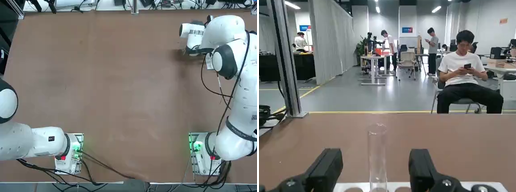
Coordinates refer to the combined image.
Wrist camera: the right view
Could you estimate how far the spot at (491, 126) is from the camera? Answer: around 55.2cm
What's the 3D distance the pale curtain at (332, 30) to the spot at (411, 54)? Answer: around 256.7cm
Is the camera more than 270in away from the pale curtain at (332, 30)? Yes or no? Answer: no
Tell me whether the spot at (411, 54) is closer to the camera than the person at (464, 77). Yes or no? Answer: no
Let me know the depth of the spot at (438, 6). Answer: around 610.4cm
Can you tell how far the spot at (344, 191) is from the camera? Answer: around 18.8cm
